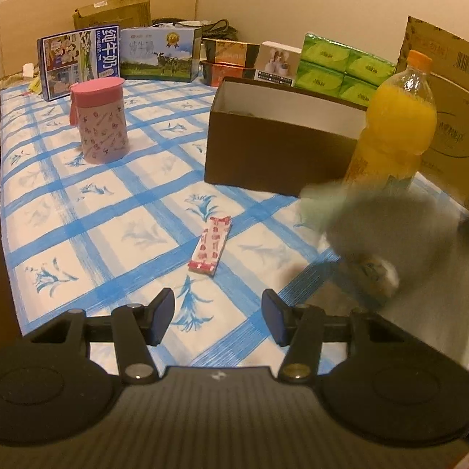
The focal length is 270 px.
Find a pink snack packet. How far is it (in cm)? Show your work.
Location: (210, 248)
Endpoints: (199, 239), (223, 248)
Apparent size = √((223 − 199)² + (248 − 239)²) = 26 px
Actual size ≈ 3.1 cm
Distance from the camera = focal length × actual size ÷ apparent size = 270 × 3.1 ÷ 26 = 32.2 cm
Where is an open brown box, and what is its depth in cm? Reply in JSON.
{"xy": [280, 152], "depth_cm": 36.0}
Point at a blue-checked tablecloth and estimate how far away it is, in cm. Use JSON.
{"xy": [99, 224], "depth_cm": 32.8}
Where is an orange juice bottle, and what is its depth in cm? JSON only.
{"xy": [395, 133], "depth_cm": 23.2}
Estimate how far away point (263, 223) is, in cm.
36.3
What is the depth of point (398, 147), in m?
0.24
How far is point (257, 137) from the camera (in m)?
0.35
